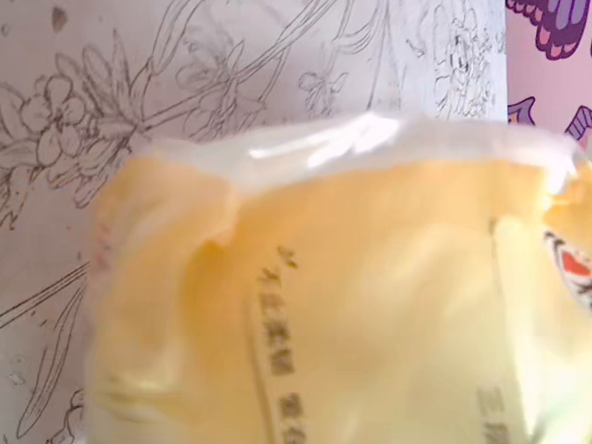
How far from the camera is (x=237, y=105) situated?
0.218 m

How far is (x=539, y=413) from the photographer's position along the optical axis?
0.091 meters

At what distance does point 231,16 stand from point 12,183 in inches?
4.02

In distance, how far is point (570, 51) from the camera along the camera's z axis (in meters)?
0.553

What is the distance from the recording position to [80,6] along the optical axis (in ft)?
0.517

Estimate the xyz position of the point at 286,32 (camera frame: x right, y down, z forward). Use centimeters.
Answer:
(-0.5, -7.5, 24.1)

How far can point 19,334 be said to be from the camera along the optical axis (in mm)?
153

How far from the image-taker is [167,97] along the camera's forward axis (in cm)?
18.8

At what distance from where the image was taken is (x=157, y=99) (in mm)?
185

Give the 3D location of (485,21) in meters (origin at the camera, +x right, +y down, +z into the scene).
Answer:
(0.149, -0.152, 0.470)

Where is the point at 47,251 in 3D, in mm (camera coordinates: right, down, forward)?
(-68, 7, 157)

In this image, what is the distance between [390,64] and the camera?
0.328 m

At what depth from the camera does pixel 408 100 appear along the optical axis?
13.83 inches

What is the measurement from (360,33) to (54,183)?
187 millimetres
